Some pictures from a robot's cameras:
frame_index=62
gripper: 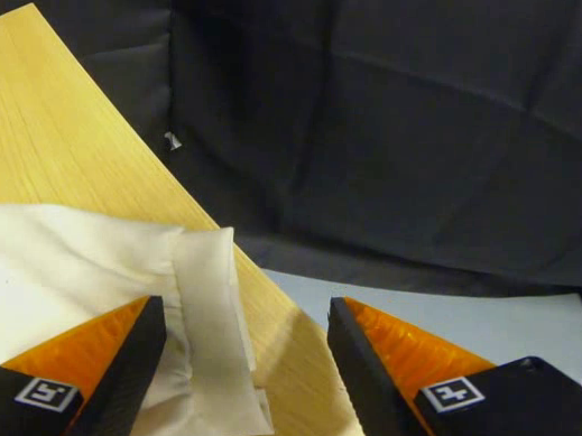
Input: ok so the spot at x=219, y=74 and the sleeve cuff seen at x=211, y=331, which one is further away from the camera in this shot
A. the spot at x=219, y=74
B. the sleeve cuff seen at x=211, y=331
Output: A
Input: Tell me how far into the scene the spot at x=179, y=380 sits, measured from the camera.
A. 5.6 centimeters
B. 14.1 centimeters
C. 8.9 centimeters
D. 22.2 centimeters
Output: B
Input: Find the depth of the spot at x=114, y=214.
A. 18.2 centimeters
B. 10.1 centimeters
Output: A
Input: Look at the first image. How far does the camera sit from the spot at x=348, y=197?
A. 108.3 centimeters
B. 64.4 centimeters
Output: B
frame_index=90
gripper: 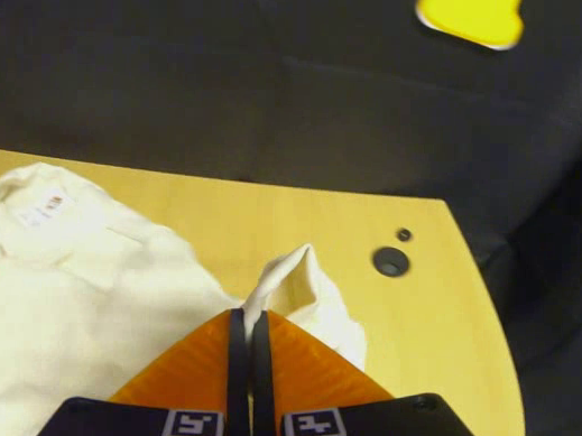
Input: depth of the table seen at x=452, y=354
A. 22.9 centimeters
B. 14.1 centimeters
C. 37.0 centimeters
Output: C
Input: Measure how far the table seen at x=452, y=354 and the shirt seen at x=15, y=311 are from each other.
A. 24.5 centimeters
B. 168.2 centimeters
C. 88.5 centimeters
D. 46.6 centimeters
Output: D
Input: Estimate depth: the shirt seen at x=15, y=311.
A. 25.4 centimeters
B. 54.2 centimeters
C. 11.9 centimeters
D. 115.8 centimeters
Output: A
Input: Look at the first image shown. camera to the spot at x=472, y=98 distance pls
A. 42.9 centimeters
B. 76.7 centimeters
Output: A
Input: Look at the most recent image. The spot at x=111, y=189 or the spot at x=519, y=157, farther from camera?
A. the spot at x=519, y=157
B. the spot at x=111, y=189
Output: A
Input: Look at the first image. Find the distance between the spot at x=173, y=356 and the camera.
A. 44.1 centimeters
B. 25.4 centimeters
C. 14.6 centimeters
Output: C
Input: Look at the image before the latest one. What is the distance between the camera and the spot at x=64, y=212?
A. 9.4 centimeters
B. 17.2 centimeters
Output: B
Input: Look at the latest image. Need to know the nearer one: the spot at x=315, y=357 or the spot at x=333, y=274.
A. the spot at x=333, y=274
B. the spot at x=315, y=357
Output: B
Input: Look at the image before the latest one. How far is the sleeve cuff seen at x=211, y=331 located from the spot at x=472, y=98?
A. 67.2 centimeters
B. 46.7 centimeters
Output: B
